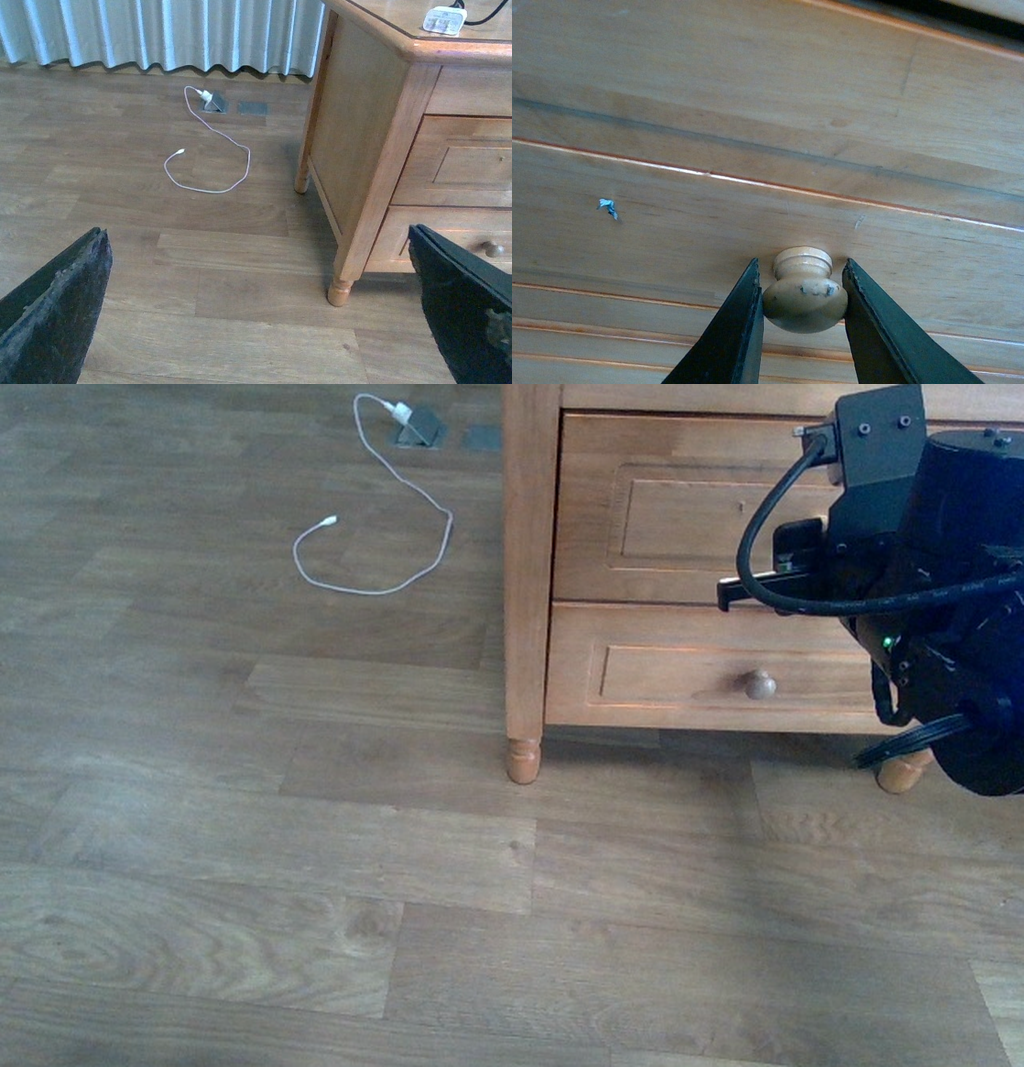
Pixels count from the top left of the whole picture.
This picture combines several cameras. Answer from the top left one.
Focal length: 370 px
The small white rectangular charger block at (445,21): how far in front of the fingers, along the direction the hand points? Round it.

About 36 centimetres

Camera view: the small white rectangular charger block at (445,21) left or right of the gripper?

Right

